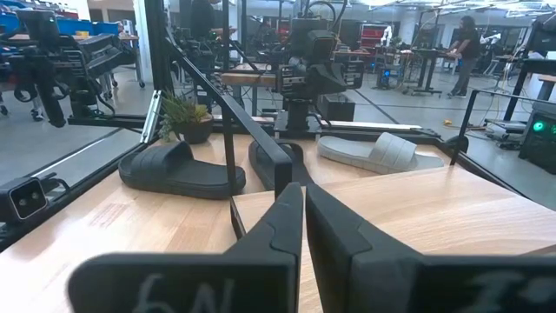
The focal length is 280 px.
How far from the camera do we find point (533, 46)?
3.153m

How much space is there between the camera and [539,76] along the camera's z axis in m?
3.106

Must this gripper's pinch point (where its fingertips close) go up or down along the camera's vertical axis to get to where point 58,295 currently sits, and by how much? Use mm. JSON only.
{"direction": "down", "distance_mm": 118}

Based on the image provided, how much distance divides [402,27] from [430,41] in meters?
0.436

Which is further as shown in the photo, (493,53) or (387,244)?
(493,53)

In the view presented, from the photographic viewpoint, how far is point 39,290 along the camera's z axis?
0.281m

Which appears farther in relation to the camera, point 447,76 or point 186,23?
point 447,76

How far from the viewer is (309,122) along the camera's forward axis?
79.8 centimetres

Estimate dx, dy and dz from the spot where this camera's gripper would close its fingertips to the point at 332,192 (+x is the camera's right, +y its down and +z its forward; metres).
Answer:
(0.067, 0.032, 0.285)

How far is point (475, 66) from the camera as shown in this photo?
3.934 metres

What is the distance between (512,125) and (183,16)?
12.264ft

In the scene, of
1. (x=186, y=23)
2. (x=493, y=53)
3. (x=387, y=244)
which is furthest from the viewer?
(x=493, y=53)

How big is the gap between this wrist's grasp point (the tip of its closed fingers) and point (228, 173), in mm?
279

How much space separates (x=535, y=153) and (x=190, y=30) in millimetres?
3490

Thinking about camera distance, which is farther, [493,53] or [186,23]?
[493,53]

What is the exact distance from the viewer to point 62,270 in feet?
1.001

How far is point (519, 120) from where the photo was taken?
349.3cm

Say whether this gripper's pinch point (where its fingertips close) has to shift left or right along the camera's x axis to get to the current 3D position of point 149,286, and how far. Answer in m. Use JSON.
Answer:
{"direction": "left", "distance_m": 0.026}

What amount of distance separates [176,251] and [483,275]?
1.143 ft

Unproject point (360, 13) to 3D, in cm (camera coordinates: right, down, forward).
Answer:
(118.6, -199.9, 396.4)

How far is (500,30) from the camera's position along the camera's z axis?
3.699 metres

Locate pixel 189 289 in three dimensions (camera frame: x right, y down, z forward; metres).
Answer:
(-0.011, 0.017, 0.035)

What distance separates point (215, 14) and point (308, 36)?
5.608 ft

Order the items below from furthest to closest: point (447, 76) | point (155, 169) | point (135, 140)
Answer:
point (447, 76)
point (135, 140)
point (155, 169)

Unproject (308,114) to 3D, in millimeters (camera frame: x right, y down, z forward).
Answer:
(85, -109, 746)

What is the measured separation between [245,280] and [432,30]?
4.752 m

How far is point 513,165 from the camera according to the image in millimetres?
2879
